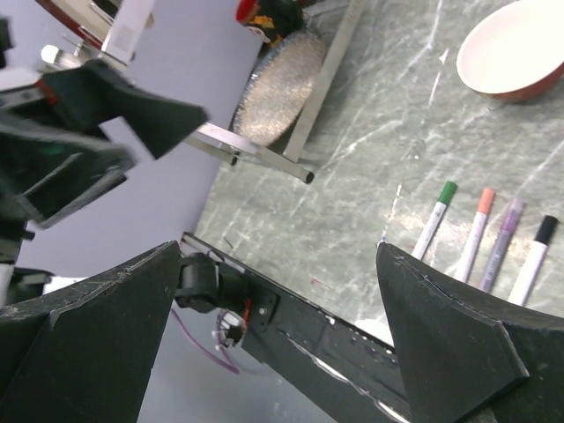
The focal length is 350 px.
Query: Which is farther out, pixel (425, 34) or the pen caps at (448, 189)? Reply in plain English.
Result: Between the pen caps at (448, 189) and pixel (425, 34), the one that lies farther from the camera is pixel (425, 34).
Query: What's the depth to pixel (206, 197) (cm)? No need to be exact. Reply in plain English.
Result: Looking through the camera, pixel (206, 197) is about 90 centimeters away.
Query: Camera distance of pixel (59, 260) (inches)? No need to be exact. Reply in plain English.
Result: In camera coordinates, pixel (59, 260) has a depth of 28 inches.
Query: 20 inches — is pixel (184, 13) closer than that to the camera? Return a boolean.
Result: False
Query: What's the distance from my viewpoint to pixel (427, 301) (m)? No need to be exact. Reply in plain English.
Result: Pixel (427, 301) sits 0.10 meters from the camera.
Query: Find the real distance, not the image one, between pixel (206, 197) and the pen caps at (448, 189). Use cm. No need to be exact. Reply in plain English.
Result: In the real scene, pixel (206, 197) and the pen caps at (448, 189) are separated by 62 centimeters, point to point.
